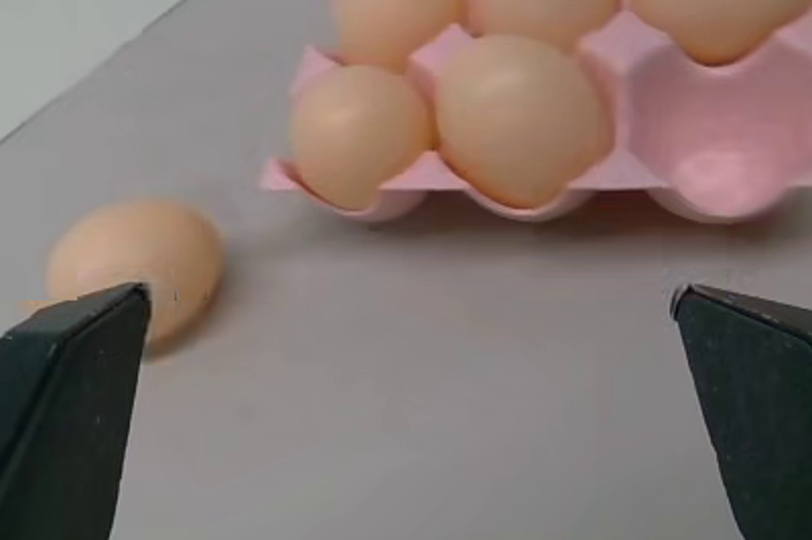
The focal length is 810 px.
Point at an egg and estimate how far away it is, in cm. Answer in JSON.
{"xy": [134, 262], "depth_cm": 19.9}
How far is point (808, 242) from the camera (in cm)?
18.1
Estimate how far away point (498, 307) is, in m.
0.194
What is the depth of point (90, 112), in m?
0.300
